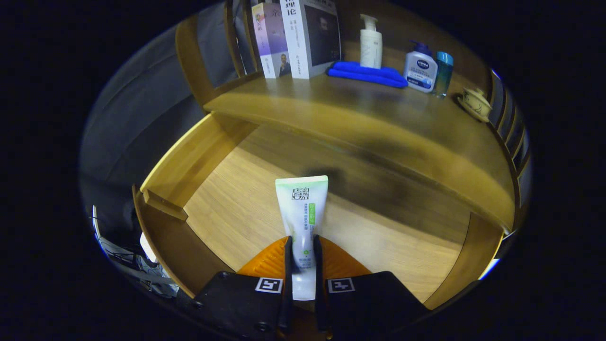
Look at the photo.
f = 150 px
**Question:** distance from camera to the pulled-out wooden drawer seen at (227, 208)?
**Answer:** The camera is 22.2 cm from the pulled-out wooden drawer seen at (227, 208).

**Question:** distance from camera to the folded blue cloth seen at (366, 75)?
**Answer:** The camera is 18.9 cm from the folded blue cloth seen at (366, 75).

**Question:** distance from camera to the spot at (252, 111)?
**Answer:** The camera is 16.3 cm from the spot at (252, 111).

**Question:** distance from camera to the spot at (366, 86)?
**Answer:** The camera is 18.6 cm from the spot at (366, 86).

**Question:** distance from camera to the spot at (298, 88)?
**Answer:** The camera is 19.0 cm from the spot at (298, 88).

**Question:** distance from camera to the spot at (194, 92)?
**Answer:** The camera is 16.8 cm from the spot at (194, 92).

